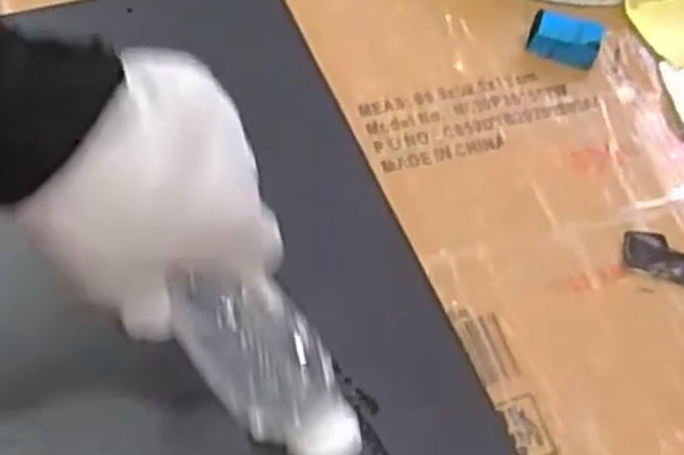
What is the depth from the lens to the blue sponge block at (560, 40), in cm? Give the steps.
Edges: (529, 30), (601, 49)
True size across the line of sight ≈ 5.2 cm
Size in pixels = √((601 - 529)² + (49 - 30)²) = 74 px
Focal length ≈ 970 px
Distance = focal length · true size / size in pixels = 970 · 5.2 / 74 = 68.2 cm
